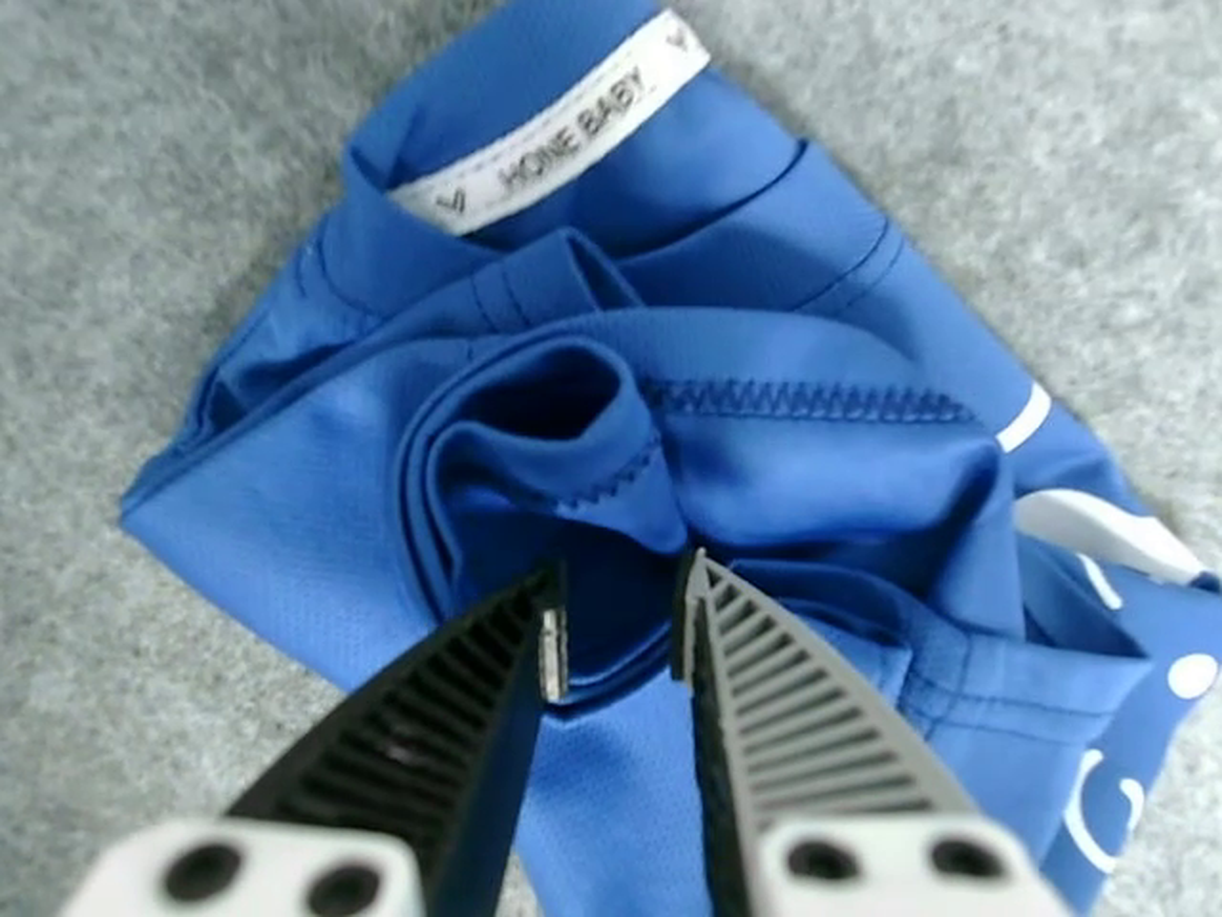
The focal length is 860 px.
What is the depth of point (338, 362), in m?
0.143
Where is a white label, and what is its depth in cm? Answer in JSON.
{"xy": [506, 176], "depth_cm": 13.3}
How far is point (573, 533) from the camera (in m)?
0.141
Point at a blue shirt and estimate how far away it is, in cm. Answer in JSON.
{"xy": [701, 348], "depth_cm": 12.9}
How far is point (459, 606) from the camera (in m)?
0.130
